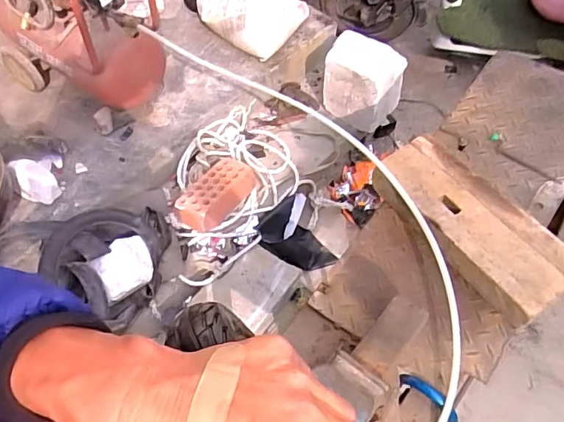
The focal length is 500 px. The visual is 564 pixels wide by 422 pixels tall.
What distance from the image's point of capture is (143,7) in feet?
5.28

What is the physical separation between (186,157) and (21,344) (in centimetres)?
120.2

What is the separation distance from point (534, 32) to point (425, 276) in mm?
1417

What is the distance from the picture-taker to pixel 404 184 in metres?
0.92

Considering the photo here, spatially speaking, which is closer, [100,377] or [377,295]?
[100,377]

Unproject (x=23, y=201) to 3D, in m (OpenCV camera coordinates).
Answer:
(-0.680, -0.026, 1.314)

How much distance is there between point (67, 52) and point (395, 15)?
127.6 cm

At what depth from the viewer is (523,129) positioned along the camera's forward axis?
1038 mm

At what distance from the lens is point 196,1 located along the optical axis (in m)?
1.65

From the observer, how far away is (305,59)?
166.9 centimetres

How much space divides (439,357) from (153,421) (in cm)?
65.7

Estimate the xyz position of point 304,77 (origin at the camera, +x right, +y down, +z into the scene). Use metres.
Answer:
(0.074, -0.447, 1.675)

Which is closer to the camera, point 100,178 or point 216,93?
point 100,178

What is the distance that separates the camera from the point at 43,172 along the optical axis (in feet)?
4.36

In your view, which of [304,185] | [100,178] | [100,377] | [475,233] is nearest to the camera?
[100,377]

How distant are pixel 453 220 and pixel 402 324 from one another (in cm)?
24.1

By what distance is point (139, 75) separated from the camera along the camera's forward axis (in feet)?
4.50

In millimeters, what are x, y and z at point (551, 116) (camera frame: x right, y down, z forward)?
(559, -197, 1039)

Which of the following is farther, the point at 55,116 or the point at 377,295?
the point at 55,116

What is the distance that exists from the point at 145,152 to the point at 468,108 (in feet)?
2.78

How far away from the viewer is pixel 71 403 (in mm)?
255

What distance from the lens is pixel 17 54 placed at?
4.569 ft

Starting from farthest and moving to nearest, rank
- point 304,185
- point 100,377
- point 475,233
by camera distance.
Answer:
point 304,185 → point 475,233 → point 100,377
